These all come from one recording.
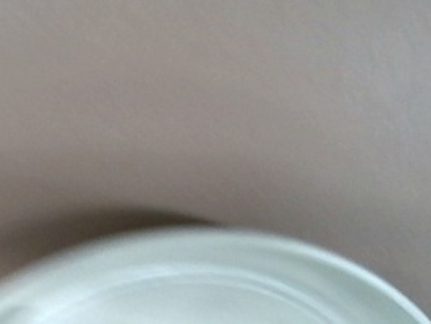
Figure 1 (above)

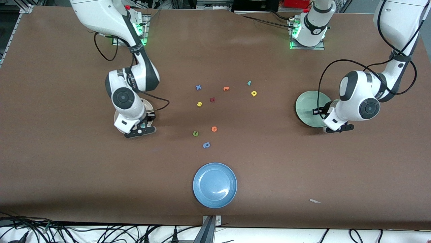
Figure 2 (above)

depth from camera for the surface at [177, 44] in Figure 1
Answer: Maybe 18.0cm.
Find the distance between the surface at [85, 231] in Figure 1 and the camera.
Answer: 18.1cm or so.
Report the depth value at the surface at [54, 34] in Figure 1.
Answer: I'd estimate 17.0cm.
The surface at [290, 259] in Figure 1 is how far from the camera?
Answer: Estimated at 18.4cm.
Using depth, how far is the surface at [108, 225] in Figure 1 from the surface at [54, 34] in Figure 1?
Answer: It's about 5.8cm.
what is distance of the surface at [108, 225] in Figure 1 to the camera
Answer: The camera is 18.2cm from the surface at [108, 225] in Figure 1.
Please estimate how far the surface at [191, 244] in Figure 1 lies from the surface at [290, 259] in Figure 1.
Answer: I'd say 3.1cm.
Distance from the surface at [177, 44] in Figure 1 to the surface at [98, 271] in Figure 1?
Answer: It comes to 6.9cm.
